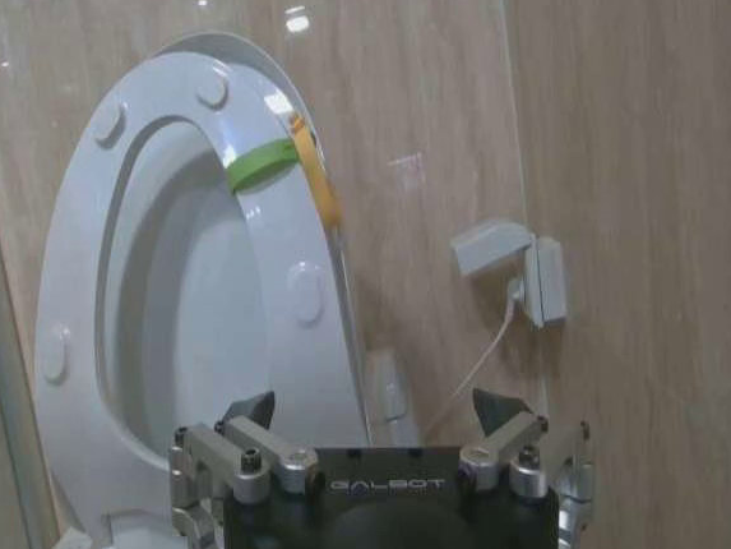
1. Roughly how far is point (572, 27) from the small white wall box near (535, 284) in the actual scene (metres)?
0.281
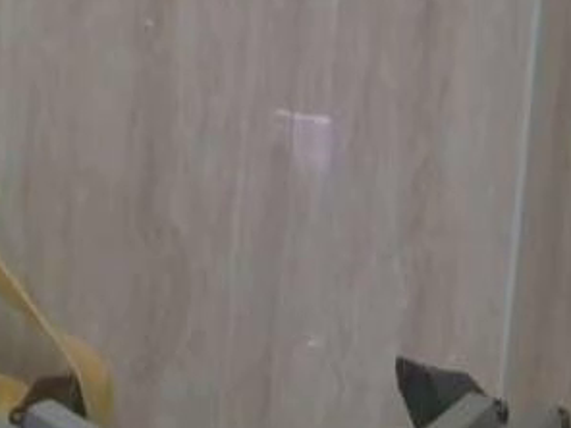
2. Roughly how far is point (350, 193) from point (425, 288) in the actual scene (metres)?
0.086
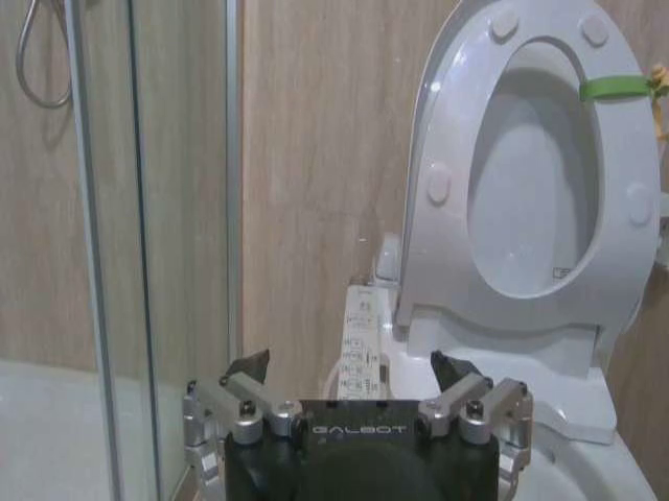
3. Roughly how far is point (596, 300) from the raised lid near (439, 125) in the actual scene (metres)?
0.338
